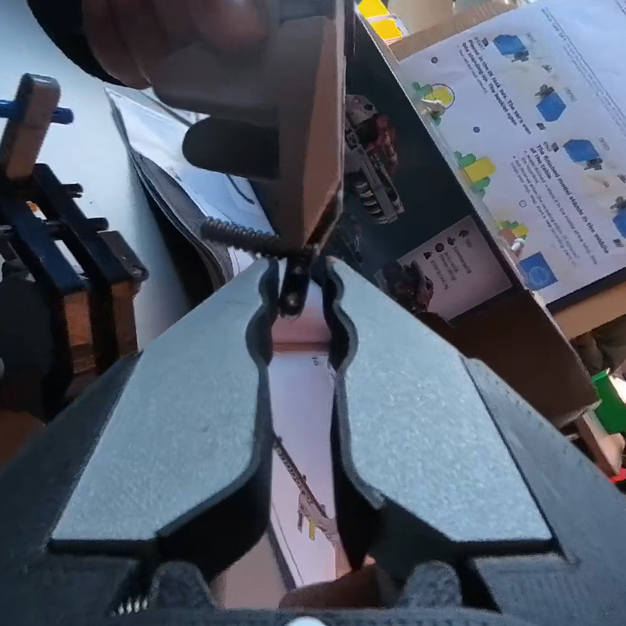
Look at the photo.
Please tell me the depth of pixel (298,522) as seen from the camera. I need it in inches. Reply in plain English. Pixel (298,522) sits about 10.0 inches away.
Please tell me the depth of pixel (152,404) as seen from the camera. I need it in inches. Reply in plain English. Pixel (152,404) sits about 3.3 inches away.
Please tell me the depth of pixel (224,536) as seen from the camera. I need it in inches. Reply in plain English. Pixel (224,536) sits about 2.7 inches away.
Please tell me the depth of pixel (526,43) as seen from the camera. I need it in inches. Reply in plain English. Pixel (526,43) sits about 19.7 inches away.
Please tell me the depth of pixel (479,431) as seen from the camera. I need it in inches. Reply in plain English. Pixel (479,431) sits about 3.2 inches away.
